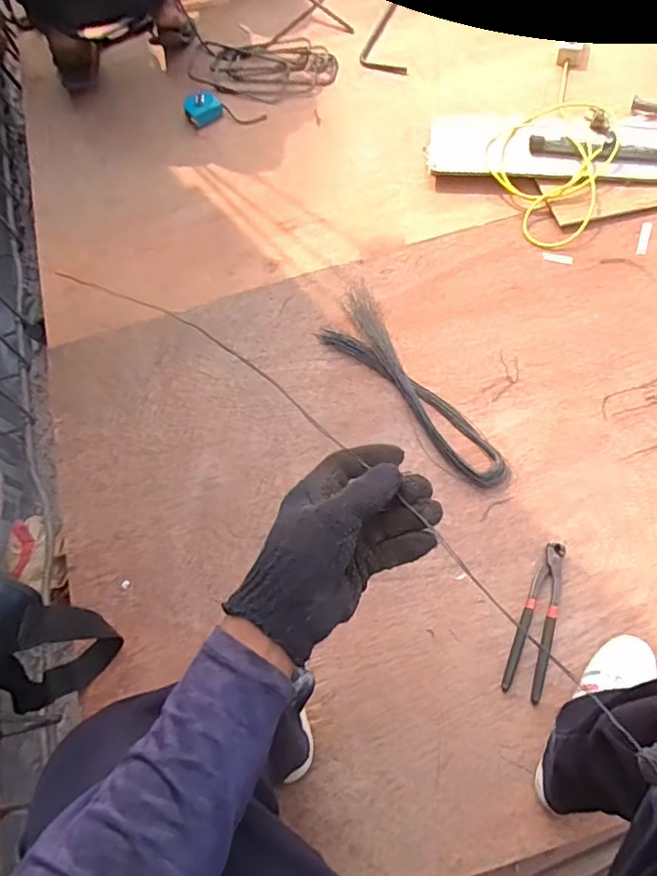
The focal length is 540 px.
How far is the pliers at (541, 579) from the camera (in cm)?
78.3
